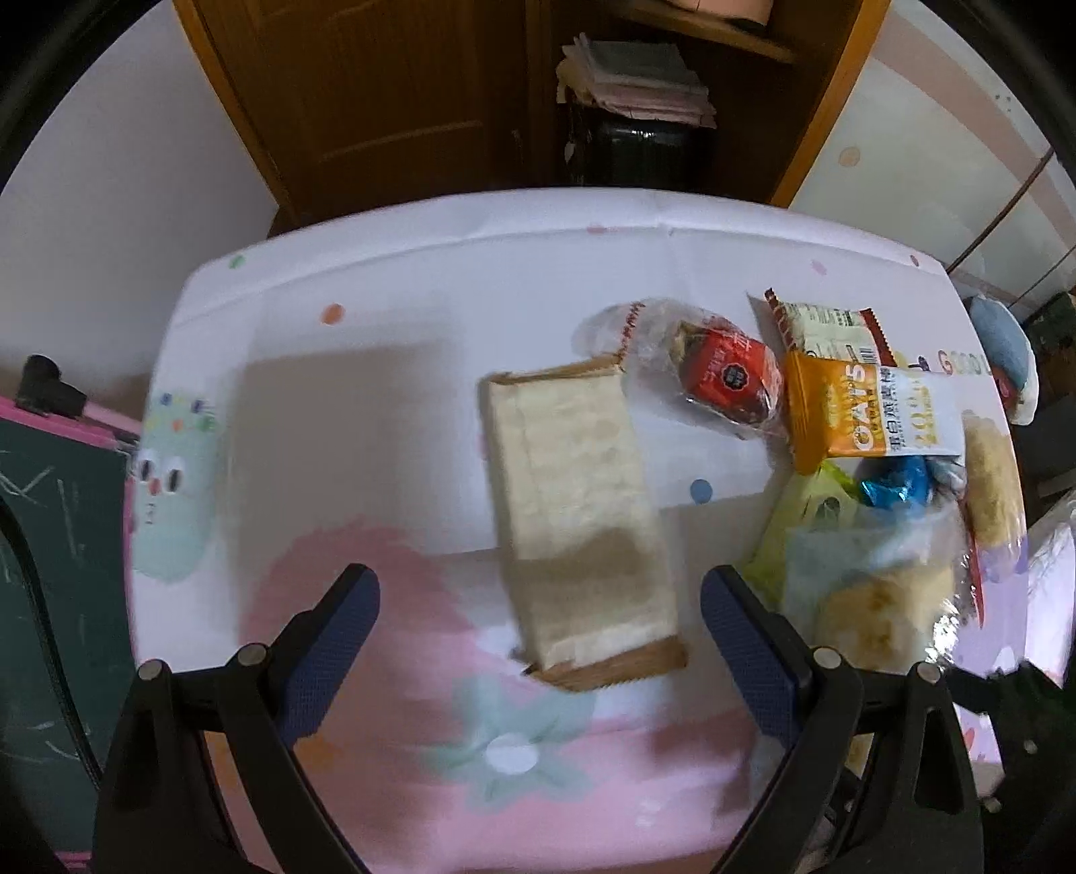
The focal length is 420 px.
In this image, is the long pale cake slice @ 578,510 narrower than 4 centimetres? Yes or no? No
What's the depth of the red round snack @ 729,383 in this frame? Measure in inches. Maybe 6.2 inches.
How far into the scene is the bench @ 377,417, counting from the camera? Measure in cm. It's about 16.9 centimetres away.
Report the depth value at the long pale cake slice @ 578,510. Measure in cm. Depth: 15.8 centimetres.
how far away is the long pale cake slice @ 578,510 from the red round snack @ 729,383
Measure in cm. I get 8.2 centimetres.
